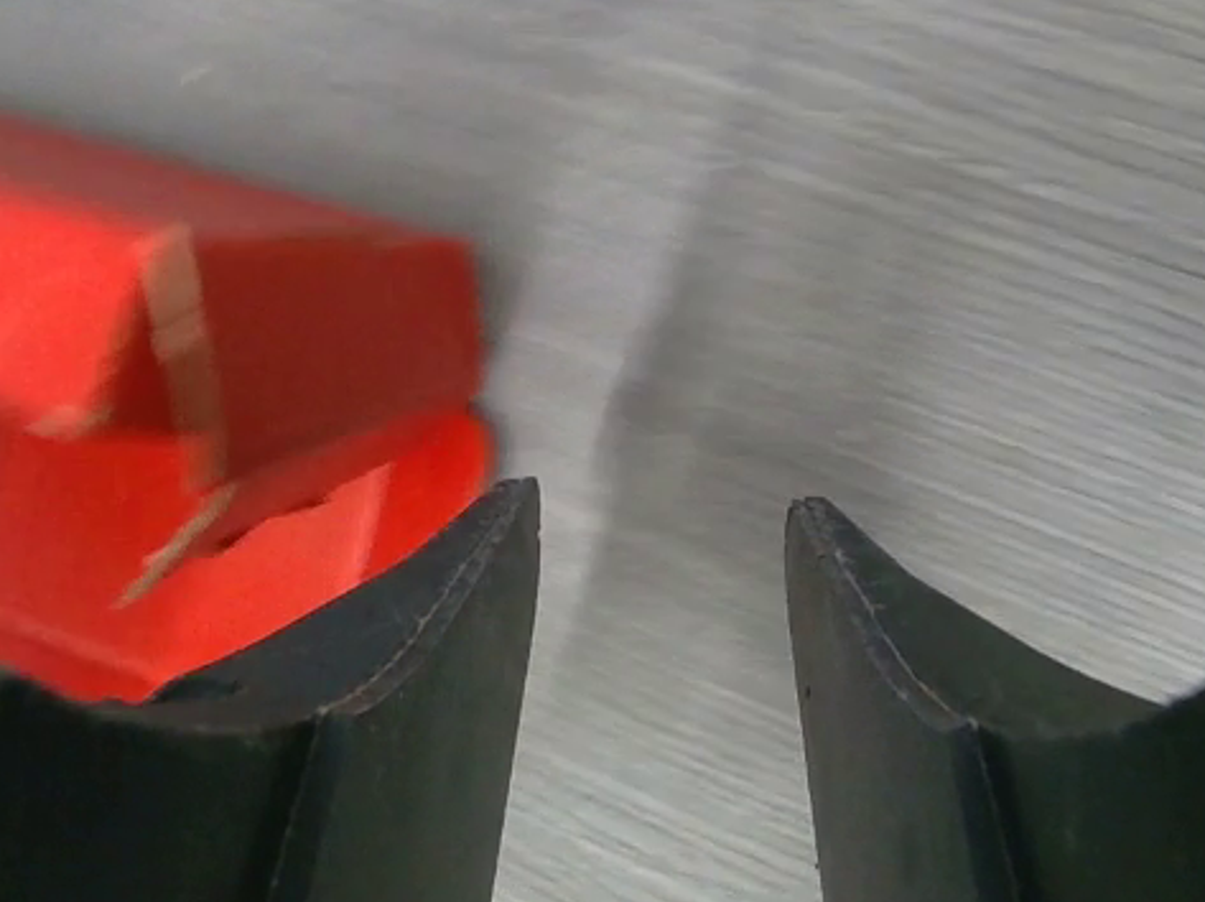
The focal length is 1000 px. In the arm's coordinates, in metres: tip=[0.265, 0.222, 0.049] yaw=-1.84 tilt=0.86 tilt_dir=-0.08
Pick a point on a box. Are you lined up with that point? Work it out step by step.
Box: pixel (138, 383)
Going straight down, the gripper lands at: (700, 486)
Gap right in the image ≈ -0.048 m
Gap up in the image ≈ 0.020 m
Image right, in the arm's axes = (cos(yaw), sin(yaw)) = (cos(-1.84), sin(-1.84)) = (-0.266, -0.964)
Image up, in the arm's axes = (-sin(yaw), cos(yaw)) = (0.964, -0.266)
Move = gap right × image right + gap up × image up = -0.048 × (-0.266, -0.964) + 0.020 × (0.964, -0.266) = (0.032, 0.041) m
New position = tip + move = (0.265, 0.222) + (0.032, 0.041) = (0.297, 0.263) m
Length of the move = √(0.032² + 0.041²) = 0.052 m
Lined up (within 0.02 m)? 0.052 ≥ 0.02, so no
